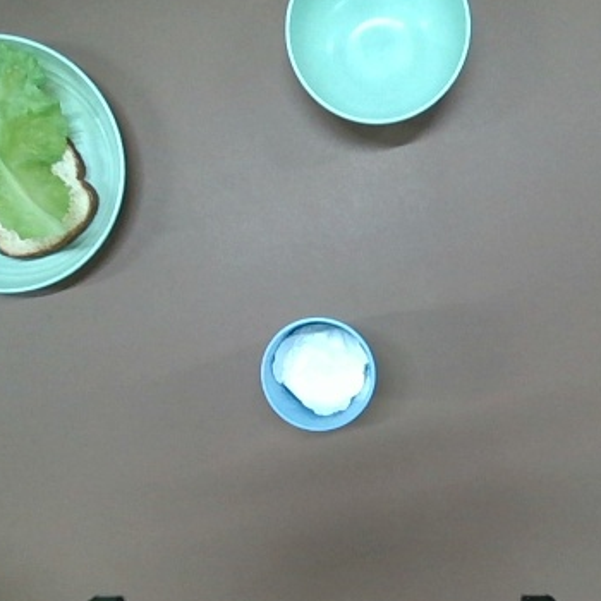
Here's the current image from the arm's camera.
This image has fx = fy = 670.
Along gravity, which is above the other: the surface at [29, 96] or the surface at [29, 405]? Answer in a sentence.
Of the surface at [29, 96] and the surface at [29, 405], the surface at [29, 96] is higher.
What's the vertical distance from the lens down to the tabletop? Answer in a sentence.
The lens's height over the tabletop is 55.3 centimeters.
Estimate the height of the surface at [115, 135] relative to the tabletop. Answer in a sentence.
Measured up from the tabletop, the surface at [115, 135] is at 1.9 centimeters.
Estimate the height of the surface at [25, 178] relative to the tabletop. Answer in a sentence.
Measured up from the tabletop, the surface at [25, 178] is at 3.3 centimeters.
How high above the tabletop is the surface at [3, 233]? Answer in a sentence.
Relative to the tabletop, the height of the surface at [3, 233] is 2.3 centimeters.
